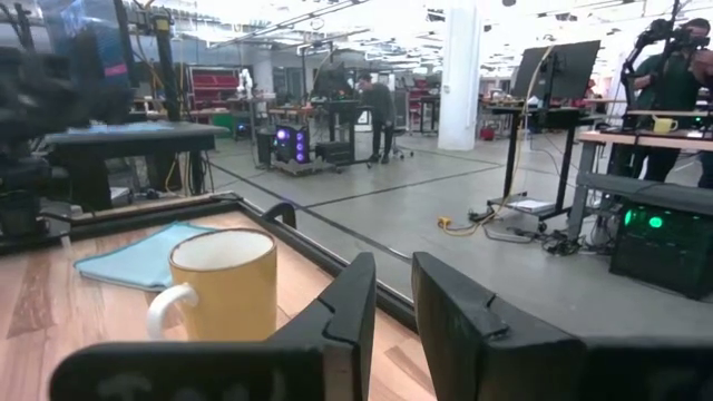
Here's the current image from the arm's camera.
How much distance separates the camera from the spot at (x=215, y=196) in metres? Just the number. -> 0.85
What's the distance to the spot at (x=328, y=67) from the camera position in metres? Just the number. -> 4.74
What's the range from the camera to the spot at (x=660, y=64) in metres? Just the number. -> 2.46
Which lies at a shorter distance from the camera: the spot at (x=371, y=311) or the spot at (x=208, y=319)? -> spot at (x=371, y=311)
